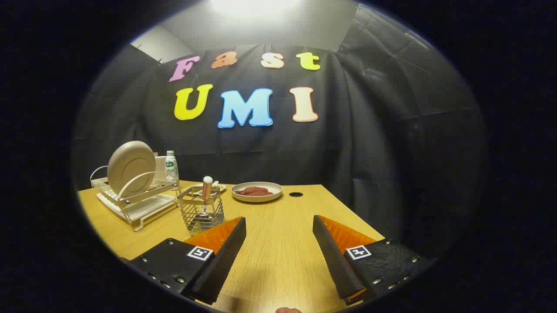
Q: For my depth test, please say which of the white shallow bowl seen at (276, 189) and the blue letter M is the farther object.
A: the blue letter M
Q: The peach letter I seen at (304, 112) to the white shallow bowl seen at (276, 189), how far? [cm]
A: 58.3 centimeters
